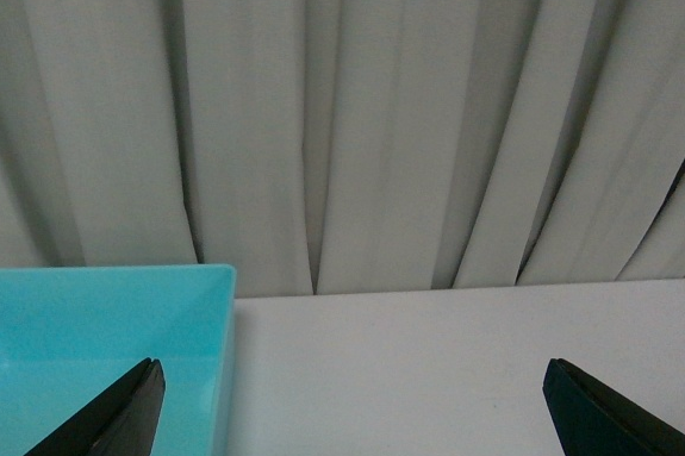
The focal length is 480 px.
How distant is the turquoise plastic tray at pixel (24, 343) from the gripper fingertips?
a: 43.8 cm
b: 168.9 cm
c: 68.7 cm
d: 107.7 cm
a
